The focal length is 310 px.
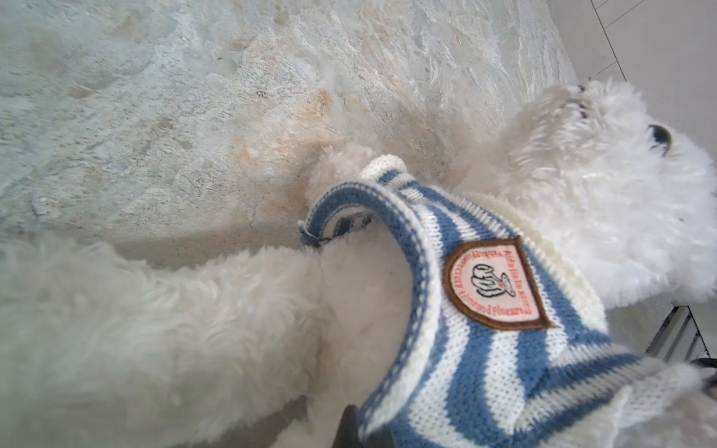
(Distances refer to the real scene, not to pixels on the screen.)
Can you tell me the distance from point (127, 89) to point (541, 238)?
203 mm

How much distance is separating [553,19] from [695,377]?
0.663 meters

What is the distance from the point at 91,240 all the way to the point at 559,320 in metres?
0.186

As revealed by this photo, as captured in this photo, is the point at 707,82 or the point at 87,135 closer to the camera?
the point at 87,135

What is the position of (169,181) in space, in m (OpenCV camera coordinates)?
(-0.094, -0.019, 0.157)

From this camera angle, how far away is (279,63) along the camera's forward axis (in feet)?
0.710

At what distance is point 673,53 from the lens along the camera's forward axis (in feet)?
1.655

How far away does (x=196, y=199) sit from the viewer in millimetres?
161

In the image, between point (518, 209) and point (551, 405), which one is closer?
point (551, 405)

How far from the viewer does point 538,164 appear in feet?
0.479

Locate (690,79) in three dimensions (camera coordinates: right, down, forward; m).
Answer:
(0.521, -0.210, 0.493)

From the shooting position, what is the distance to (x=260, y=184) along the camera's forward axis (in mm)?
181

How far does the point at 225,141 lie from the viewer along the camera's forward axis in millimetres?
179

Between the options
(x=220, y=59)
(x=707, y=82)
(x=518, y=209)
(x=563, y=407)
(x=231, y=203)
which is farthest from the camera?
(x=707, y=82)

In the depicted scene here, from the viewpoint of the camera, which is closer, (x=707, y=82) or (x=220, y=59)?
(x=220, y=59)

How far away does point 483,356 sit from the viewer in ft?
0.306

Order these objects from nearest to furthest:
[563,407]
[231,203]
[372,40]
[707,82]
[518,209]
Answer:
[563,407] < [518,209] < [231,203] < [372,40] < [707,82]

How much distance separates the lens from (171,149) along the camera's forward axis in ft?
0.532

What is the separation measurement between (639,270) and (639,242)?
0.013 m

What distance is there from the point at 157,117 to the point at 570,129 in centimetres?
20.3

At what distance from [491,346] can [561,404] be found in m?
0.025

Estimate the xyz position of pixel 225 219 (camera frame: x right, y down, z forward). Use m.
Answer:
(-0.070, -0.002, 0.165)

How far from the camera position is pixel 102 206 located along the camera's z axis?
0.139 meters
